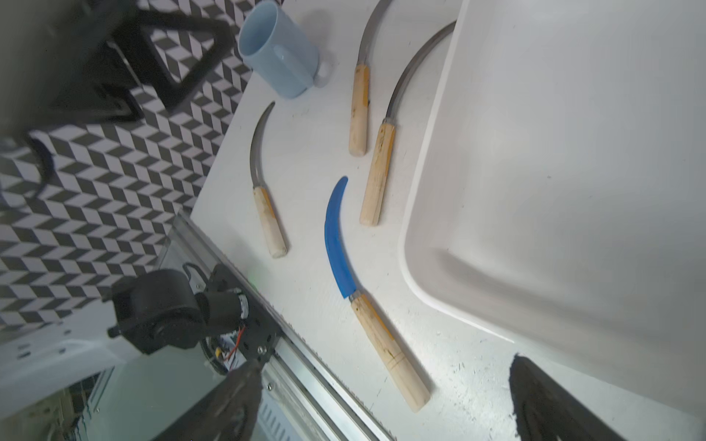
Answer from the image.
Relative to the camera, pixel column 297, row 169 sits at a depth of 16.0 in.
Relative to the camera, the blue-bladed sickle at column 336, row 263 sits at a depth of 13.2 in.
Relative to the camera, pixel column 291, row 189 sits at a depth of 15.9 in.
